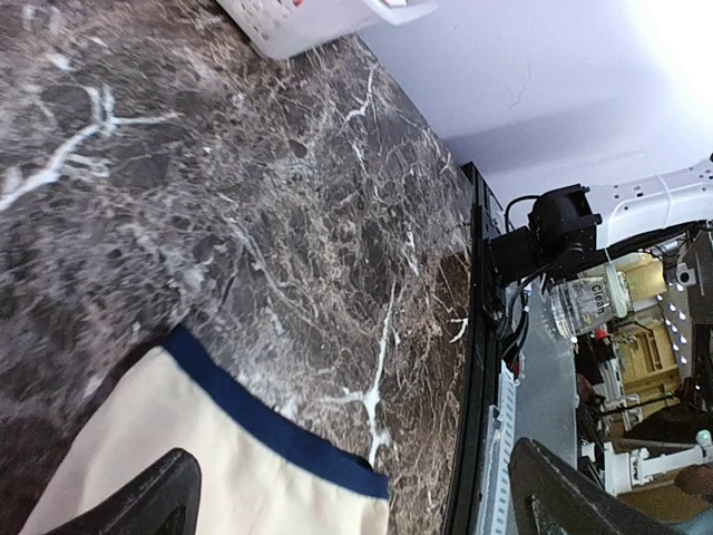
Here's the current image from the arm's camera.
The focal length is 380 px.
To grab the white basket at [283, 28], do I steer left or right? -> left
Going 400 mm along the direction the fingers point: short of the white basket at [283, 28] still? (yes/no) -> no
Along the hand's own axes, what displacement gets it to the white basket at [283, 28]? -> left by 49 mm, then up by 149 mm, then forward by 222 mm
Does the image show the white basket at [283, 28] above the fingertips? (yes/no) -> yes
